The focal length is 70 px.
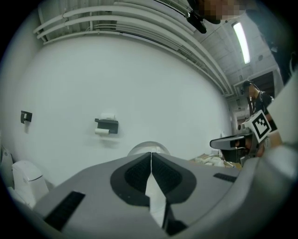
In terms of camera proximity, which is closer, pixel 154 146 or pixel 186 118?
pixel 154 146

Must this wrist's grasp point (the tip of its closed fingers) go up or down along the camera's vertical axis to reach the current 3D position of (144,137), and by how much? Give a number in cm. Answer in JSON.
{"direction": "down", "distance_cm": 11.3}

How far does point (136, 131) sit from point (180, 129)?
51.6 centimetres

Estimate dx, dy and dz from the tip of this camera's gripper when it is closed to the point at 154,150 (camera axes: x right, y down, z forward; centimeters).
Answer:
(2.3, 16.1, 33.5)

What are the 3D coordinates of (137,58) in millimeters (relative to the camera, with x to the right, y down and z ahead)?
(-164, -791, 749)

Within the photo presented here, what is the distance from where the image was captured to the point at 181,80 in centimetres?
100.0

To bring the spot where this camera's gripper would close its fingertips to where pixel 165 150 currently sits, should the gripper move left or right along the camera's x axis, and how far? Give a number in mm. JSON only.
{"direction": "right", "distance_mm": 102}

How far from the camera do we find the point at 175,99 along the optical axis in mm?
851

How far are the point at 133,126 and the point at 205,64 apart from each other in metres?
2.12

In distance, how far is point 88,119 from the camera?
1.523 feet

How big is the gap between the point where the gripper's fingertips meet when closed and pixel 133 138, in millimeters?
509

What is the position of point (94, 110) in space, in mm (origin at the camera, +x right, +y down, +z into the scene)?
(-464, -67, 494)

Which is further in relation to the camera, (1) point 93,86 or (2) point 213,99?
(2) point 213,99

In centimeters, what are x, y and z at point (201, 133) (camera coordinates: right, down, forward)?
(81.9, 23.7, 97.0)

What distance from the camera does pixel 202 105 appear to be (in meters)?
1.13

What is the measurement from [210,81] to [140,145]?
2.73 m

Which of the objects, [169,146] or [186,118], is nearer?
[169,146]

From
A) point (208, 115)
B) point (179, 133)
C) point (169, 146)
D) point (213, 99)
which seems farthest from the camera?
point (213, 99)

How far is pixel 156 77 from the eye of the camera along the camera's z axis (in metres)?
0.80

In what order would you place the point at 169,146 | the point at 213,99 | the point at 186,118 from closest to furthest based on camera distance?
the point at 169,146
the point at 186,118
the point at 213,99

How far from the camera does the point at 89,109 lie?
0.48m

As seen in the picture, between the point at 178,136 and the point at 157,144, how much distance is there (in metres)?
0.42

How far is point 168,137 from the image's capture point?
716mm

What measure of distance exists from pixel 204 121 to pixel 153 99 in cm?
99.9

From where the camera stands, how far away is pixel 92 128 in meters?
0.47

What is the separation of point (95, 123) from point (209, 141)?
1.72 metres

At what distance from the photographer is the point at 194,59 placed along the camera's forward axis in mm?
1241
